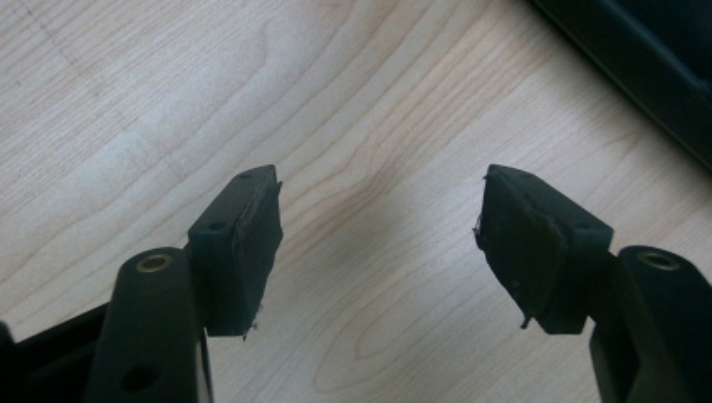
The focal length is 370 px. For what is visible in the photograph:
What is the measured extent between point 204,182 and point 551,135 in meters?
0.15

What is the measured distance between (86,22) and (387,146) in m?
0.13

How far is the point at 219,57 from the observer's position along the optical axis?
0.486ft

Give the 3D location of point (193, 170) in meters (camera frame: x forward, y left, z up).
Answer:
(0.148, 0.066, 0.013)

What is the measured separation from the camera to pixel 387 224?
15.1cm

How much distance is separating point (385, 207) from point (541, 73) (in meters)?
0.09

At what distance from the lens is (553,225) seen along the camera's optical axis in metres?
0.08

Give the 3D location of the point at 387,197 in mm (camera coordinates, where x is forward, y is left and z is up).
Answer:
(151, -13, 2)

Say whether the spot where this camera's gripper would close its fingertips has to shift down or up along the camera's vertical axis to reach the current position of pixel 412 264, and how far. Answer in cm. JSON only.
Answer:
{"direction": "down", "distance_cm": 2.4}

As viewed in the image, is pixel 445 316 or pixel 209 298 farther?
pixel 445 316

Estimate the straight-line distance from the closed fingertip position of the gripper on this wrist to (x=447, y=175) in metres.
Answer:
0.05

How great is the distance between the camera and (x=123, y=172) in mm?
146

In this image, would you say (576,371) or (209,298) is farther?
(576,371)

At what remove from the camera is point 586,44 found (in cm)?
14.4

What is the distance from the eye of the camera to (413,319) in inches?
5.95

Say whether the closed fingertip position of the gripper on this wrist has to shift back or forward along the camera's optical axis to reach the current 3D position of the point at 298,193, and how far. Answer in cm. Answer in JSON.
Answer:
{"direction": "forward", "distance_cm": 3.8}

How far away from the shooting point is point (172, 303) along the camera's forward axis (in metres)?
0.06

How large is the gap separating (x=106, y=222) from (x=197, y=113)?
0.06 m

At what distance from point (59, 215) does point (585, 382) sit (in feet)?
0.75

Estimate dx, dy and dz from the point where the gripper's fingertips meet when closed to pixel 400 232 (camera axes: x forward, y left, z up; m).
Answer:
(0.040, -0.008, -0.011)

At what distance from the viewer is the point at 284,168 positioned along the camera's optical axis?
0.15 metres

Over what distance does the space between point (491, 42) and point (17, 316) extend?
0.731 ft

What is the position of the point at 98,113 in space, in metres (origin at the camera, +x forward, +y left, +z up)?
(0.146, 0.104, 0.036)

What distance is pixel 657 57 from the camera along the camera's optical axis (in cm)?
13.3

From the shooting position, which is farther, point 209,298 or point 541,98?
point 541,98
